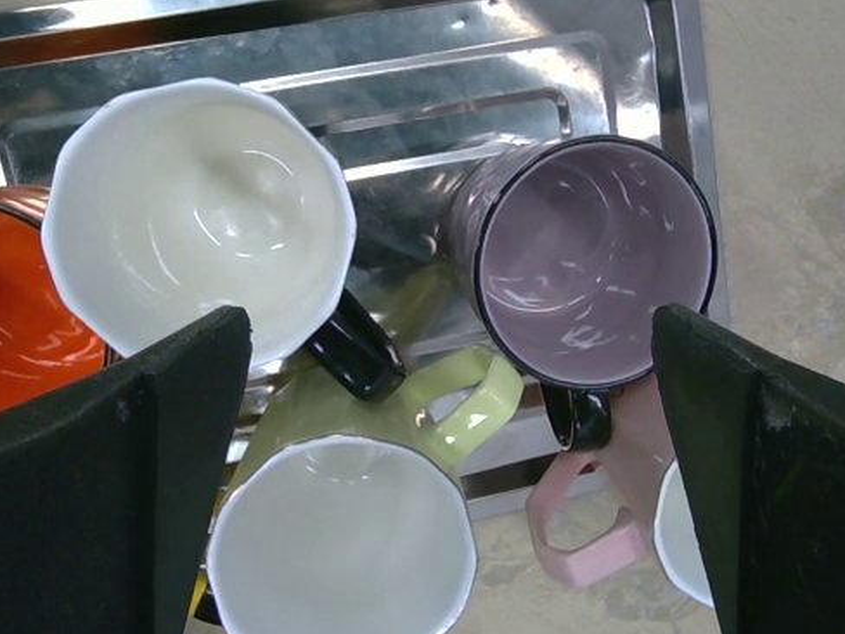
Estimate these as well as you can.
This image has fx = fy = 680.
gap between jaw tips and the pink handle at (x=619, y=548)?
roughly 5.5 inches
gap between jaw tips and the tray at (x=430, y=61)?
roughly 7.2 inches
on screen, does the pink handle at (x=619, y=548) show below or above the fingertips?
below
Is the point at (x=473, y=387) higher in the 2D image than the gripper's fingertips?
no
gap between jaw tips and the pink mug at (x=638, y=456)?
roughly 5.1 inches
